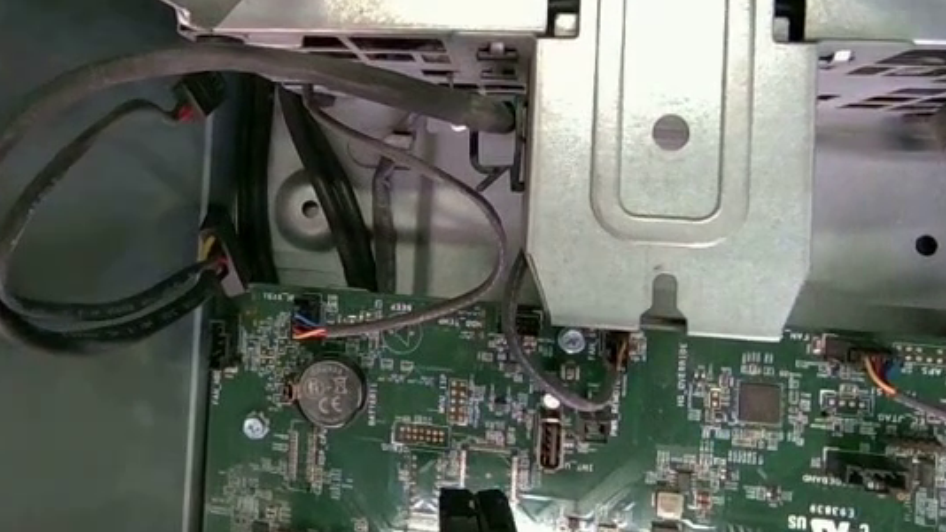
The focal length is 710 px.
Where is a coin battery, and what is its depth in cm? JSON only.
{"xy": [328, 392], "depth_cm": 21.3}
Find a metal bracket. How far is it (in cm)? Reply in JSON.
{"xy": [682, 94], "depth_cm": 12.3}
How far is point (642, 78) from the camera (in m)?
0.124
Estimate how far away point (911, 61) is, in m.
0.131
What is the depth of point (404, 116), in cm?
22.4
